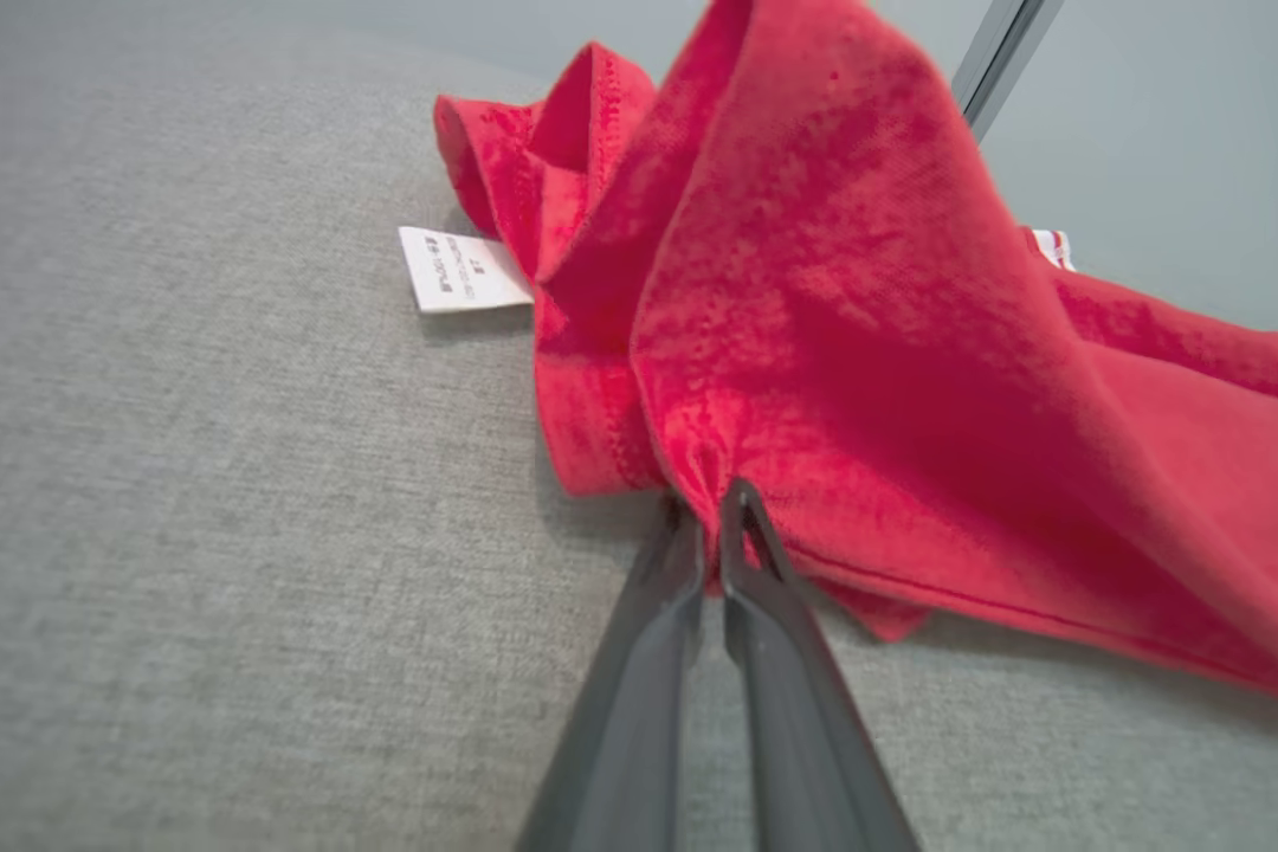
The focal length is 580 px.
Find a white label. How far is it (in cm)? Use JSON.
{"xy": [458, 270], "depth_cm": 14.7}
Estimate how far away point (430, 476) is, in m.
0.117
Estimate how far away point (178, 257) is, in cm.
13.7
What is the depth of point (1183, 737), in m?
0.127
